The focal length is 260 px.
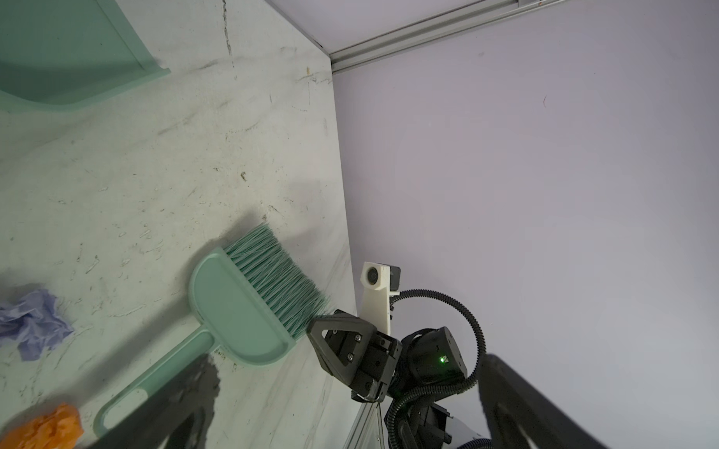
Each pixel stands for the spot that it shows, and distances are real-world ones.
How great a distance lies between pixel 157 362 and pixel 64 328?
73mm

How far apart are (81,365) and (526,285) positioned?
63.6 cm

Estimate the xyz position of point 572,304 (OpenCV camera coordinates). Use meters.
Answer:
(0.405, 0.143, 0.517)

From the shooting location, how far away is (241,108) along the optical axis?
304 mm

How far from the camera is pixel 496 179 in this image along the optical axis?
52.8 centimetres

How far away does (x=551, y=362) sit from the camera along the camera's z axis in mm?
547

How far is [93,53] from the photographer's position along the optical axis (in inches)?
6.97

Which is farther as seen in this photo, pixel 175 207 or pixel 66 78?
pixel 175 207

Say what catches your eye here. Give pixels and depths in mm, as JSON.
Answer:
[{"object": "green hand brush", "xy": [243, 309], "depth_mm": 267}, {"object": "green dustpan", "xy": [57, 51], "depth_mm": 160}]

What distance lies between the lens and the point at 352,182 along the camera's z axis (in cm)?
63.5

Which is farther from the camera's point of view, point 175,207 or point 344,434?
point 344,434

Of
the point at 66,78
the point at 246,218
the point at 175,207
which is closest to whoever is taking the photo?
the point at 66,78

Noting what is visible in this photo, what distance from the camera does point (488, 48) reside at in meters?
0.499

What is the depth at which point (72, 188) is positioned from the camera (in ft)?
0.544

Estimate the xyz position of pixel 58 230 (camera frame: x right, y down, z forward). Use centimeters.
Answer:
(-19.0, 0.3, 15.9)

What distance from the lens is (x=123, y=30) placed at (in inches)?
7.62

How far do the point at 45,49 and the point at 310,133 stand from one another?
12.43 inches

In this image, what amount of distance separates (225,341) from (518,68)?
0.613m
